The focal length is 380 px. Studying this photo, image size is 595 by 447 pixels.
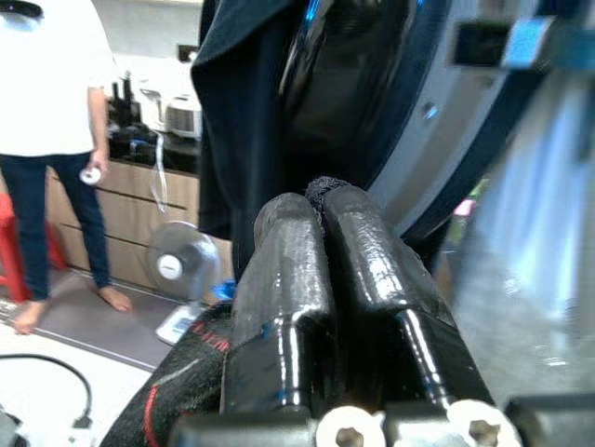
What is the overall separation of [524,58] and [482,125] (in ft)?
0.101

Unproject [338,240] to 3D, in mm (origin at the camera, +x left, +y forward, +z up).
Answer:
(-7, 67, -4)

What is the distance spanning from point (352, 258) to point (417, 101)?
6.54 inches

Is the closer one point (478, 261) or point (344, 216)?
point (344, 216)

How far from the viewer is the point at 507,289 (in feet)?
0.574

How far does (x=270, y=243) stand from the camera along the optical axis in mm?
65

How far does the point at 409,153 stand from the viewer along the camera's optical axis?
0.689 feet

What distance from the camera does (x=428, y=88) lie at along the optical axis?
0.195 metres

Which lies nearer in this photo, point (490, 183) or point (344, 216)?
point (344, 216)

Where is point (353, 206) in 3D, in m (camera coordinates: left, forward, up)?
(-0.011, 0.072, 0.002)

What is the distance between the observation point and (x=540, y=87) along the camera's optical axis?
0.159 m

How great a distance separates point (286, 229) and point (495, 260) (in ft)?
0.521

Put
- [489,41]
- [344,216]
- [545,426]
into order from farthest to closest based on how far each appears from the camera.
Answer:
[489,41] > [344,216] > [545,426]

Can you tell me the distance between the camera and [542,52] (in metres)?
0.155

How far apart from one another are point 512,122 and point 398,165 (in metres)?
0.063

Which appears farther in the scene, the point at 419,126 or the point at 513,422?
the point at 419,126

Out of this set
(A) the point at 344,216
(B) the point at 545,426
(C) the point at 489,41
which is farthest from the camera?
(C) the point at 489,41

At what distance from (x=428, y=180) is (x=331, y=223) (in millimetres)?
147

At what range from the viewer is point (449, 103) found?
18.3cm

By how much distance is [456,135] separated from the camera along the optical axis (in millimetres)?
184

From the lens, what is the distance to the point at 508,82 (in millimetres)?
163

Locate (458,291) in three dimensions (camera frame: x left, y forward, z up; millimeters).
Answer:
(-88, 206, -40)

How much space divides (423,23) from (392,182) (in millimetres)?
86
